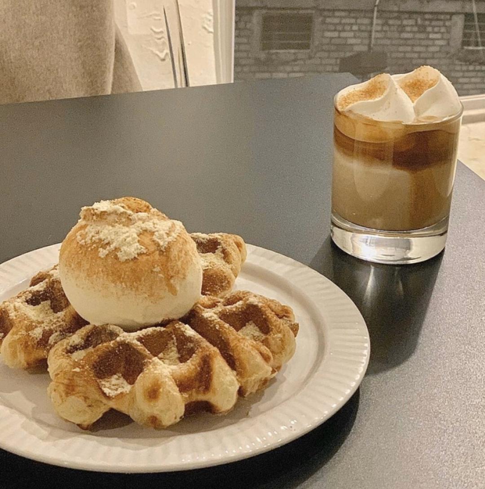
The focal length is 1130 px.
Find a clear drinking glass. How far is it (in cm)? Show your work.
Location: (391, 186)
Edges: (383, 262), (400, 123)
Apparent size = √((400 − 383)² + (262 − 123)²) = 140 px
True size ≈ 8.3 cm
Depth = focal length × true size ÷ apparent size = 1130 × 8.3 ÷ 140 = 67.0 cm
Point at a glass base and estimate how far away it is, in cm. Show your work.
Location: (389, 242)
Edges: (332, 238), (443, 245)
Apparent size = √((443 − 332)² + (245 − 238)²) = 111 px
True size ≈ 6.7 cm
Depth = focal length × true size ÷ apparent size = 1130 × 6.7 ÷ 111 = 68.2 cm
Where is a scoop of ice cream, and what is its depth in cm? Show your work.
Location: (129, 265)
Edges: (62, 245), (200, 286)
Apparent size = √((200 − 62)² + (286 − 245)²) = 144 px
True size ≈ 7.0 cm
Depth = focal length × true size ÷ apparent size = 1130 × 7.0 ÷ 144 = 54.9 cm
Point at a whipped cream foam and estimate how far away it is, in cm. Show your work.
Location: (402, 97)
Edges: (336, 99), (457, 95)
Apparent size = √((457 − 336)² + (99 − 95)²) = 121 px
True size ≈ 7.0 cm
Depth = focal length × true size ÷ apparent size = 1130 × 7.0 ÷ 121 = 65.4 cm
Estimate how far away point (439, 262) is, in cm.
68.4
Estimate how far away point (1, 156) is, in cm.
85.1
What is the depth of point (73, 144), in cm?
86.7
